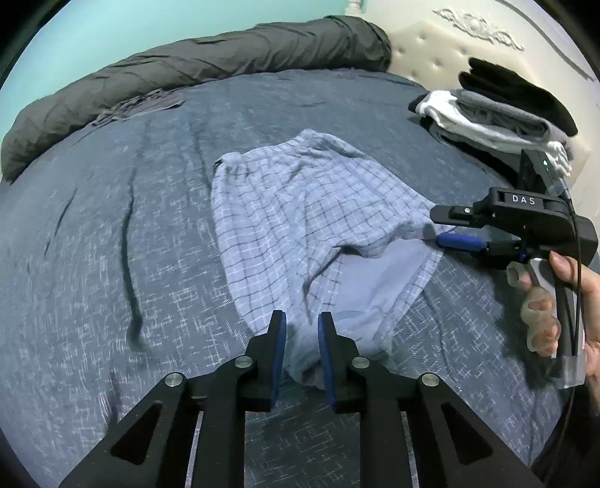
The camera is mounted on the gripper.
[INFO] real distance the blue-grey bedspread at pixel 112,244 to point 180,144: 8.5 in
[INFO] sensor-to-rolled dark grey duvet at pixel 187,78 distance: 21.1 in
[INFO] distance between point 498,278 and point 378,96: 23.9 in
